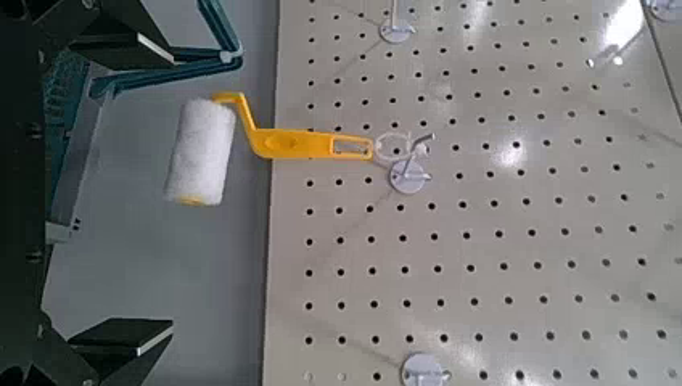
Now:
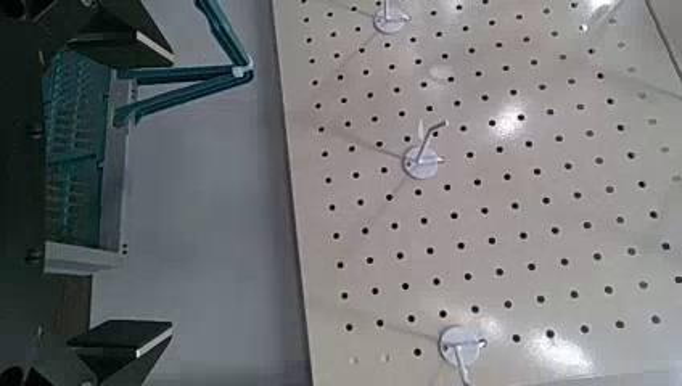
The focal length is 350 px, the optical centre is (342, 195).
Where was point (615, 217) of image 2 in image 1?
[601, 259]
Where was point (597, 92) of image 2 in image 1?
[597, 128]
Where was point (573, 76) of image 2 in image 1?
[574, 109]
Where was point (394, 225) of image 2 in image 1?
[371, 239]
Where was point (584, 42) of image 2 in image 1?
[589, 77]
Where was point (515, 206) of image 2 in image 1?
[499, 235]
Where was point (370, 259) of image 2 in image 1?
[341, 271]
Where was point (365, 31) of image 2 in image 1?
[370, 38]
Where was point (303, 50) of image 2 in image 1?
[303, 49]
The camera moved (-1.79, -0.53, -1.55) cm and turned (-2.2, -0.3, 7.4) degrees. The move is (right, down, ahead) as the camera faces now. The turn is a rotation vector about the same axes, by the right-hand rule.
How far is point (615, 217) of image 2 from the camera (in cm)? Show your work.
Match in image 1: (601, 259)
Lens distortion: small
Corrected for the turn = (601, 259) rotated by (2.2, 0.3, -7.4) degrees = (608, 212)
Parallax in x = 608 - 615 = -7 px, too small to triangulate
Depth ≈ 31.4 cm
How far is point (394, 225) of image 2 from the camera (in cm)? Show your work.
Match in image 1: (371, 239)
Lens distortion: small
Corrected for the turn = (371, 239) rotated by (2.2, 0.3, -7.4) degrees = (377, 221)
Parallax in x = 377 - 394 = -17 px
Pixels from centre = 377 - 342 = 35 px
Depth = (focal length · move right - pixels from centre · move ahead) / parallax = (350 · (-1.79) - 35 · (-1.55)) / (-17) = (-626.5 - (-54.25)) / (-17) = -572.25 / (-17) = 33.7 cm
